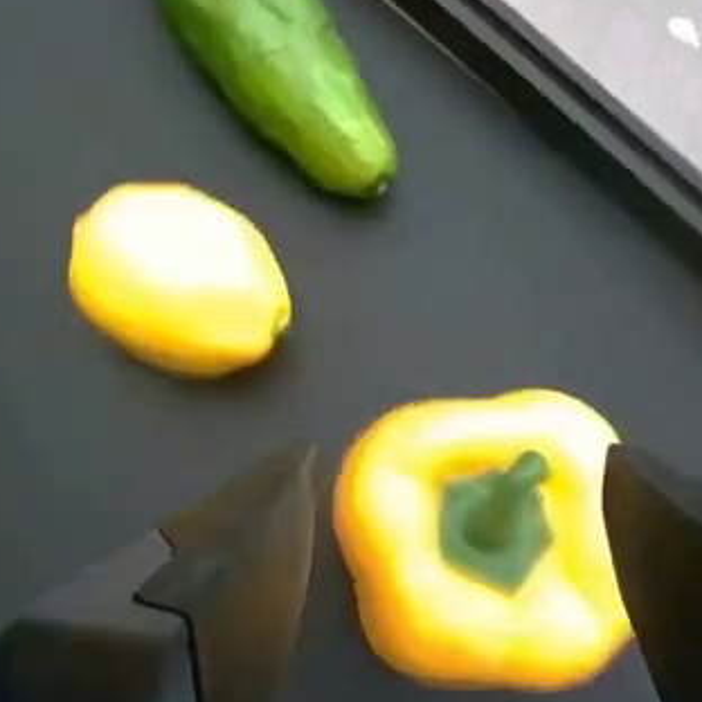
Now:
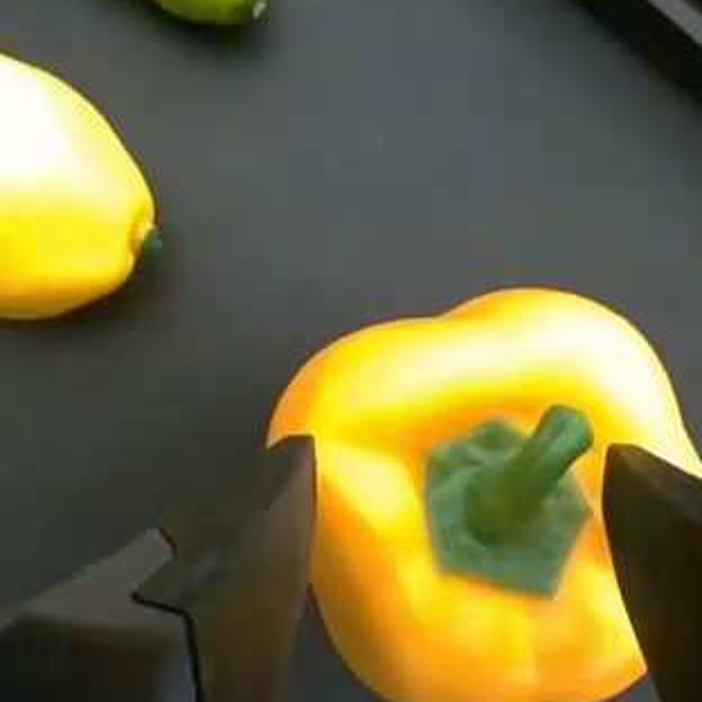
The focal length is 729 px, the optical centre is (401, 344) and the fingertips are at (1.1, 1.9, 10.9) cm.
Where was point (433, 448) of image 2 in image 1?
[448, 483]
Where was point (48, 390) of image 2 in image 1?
[198, 433]
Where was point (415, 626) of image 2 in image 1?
[427, 616]
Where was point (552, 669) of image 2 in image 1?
[523, 658]
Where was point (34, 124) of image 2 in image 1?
[229, 246]
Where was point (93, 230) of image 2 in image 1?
[250, 318]
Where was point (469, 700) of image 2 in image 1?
[461, 674]
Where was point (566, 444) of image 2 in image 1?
[530, 474]
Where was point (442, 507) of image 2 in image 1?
[450, 525]
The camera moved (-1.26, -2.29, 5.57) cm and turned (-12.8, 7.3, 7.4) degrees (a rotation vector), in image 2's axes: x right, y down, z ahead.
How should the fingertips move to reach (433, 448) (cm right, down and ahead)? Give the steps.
In image 1: (448, 483)
Lens distortion: small
Without the rotation = (448, 483) rotated by (12.8, -7.3, -7.4) degrees = (362, 318)
Parallax in y = 318 - 448 = -130 px
Pixels from centre = 318 - 344 = -26 px
Depth = (focal length × move down - pixels from centre × move ahead) / parallax = (729 × (-2.29) - (-26) × 5.57) / (-130) = (-1669.41 - (-144.82)) / (-130) = -1524.59 / (-130) = 11.7 cm
Right of the camera = (x - centre x) × depth / focal length = (433 - 401) × 11.7 / 729 = 0.5 cm
Down from the camera = (y - centre y) × depth / focal length = (448 - 344) × 11.7 / 729 = 1.7 cm
From the fingertips = (right, down, depth) - fingertips = (0.5, 1.7, 11.7) - (1.1, 1.9, 10.9) = (-0.6, -0.2, 0.8) cm
Between the fingers? maybe
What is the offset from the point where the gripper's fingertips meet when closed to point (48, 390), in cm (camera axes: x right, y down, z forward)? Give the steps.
In image 1: (198, 433)
Lens distortion: small
Without the rotation = (198, 433) rotated by (12.8, -7.3, -7.4) degrees = (98, 303)
Parallax in y = 303 - 390 = -87 px
Pixels from centre = 303 - 344 = -41 px
Depth = (focal length × move down - pixels from centre × move ahead) / parallax = (729 × (-2.29) - (-41) × 5.57) / (-87) = (-1669.41 - (-228.37)) / (-87) = -1441.04 / (-87) = 16.6 cm
Right of the camera = (x - centre x) × depth / focal length = (48 - 401) × 16.6 / 729 = -8.0 cm
Down from the camera = (y - centre y) × depth / focal length = (390 - 344) × 16.6 / 729 = 1.0 cm
From the fingertips = (right, down, depth) - fingertips = (-8.0, 1.0, 16.6) - (1.1, 1.9, 10.9) = (-9.1, -0.9, 5.7) cm
Between the fingers? no
